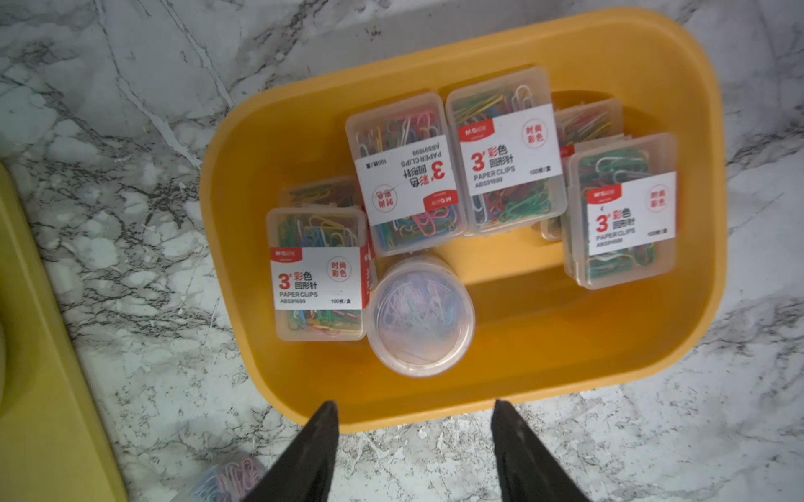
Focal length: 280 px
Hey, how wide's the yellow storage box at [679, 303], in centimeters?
about 16.3cm
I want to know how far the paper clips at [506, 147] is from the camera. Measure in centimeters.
about 13.5cm
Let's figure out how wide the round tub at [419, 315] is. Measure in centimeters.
about 5.8cm
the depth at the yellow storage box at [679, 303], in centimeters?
about 14.6cm
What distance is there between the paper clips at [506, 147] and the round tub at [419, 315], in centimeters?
about 9.0cm
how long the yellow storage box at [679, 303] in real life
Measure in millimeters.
about 232mm
